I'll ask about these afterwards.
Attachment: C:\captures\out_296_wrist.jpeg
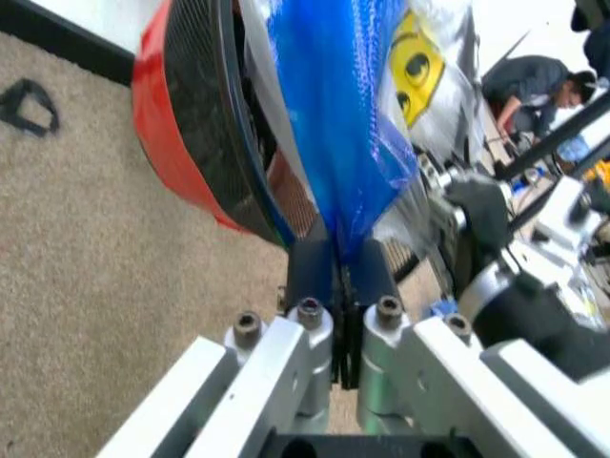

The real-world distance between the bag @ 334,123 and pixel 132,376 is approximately 38 centimetres.
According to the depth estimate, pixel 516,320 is 19 centimetres from the camera.
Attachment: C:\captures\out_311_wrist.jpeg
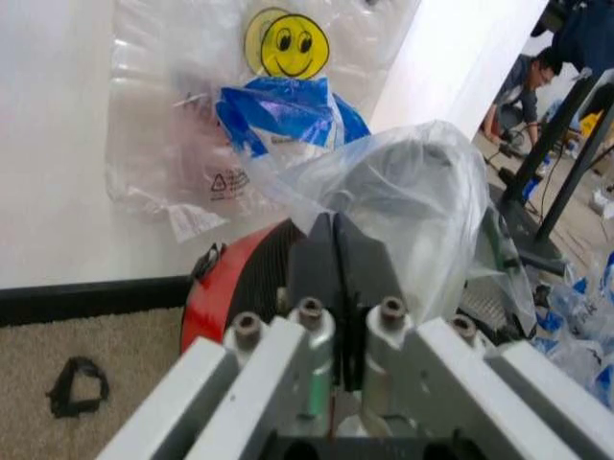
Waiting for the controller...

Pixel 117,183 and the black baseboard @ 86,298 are 20 centimetres apart.
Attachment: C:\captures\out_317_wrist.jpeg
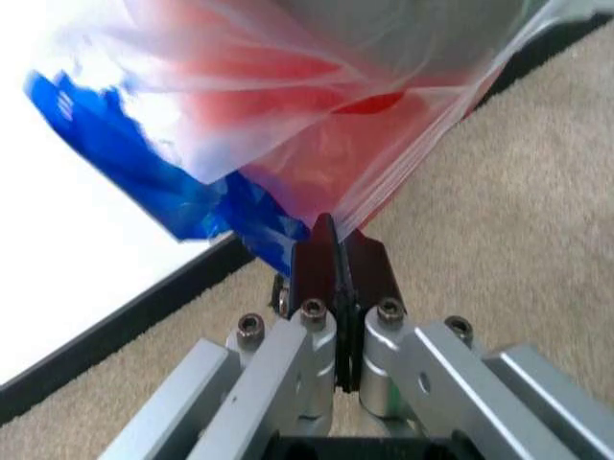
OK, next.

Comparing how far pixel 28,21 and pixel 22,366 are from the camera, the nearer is pixel 28,21.
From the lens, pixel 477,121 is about 52 centimetres away.
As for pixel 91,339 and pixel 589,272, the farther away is pixel 91,339.
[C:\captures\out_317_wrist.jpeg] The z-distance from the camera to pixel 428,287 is 38 centimetres.
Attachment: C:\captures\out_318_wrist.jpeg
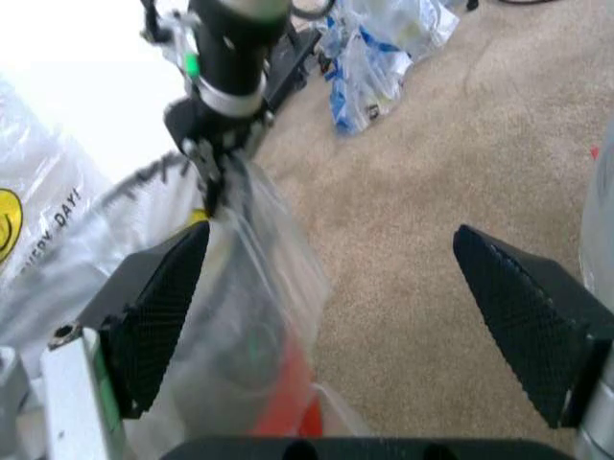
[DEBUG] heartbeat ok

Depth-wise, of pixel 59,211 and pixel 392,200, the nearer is pixel 59,211.
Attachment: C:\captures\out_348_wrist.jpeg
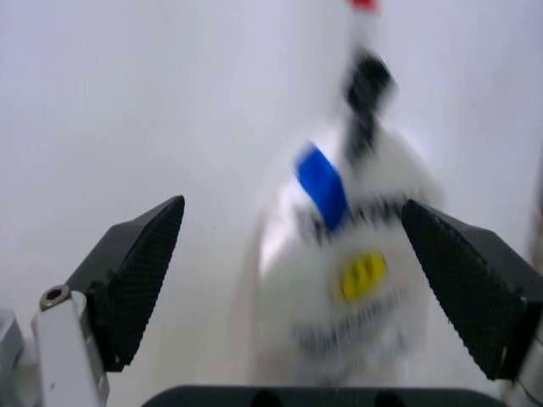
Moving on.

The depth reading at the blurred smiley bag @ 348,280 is 45 centimetres.
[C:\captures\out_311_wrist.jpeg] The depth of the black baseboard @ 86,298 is 43 centimetres.
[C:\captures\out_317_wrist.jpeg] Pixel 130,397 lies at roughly 43 centimetres from the camera.
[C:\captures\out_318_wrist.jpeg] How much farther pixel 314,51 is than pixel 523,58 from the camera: 66 centimetres.
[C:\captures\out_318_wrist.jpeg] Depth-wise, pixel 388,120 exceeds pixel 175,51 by 53 centimetres.
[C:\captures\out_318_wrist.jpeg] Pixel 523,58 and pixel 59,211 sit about 86 centimetres from each other.
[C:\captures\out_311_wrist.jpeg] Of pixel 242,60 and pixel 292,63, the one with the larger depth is pixel 292,63.
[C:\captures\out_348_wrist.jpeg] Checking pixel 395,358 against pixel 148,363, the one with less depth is pixel 148,363.
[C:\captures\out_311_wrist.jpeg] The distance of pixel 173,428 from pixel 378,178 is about 13 centimetres.
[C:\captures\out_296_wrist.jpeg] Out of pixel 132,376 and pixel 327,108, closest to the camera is pixel 327,108.
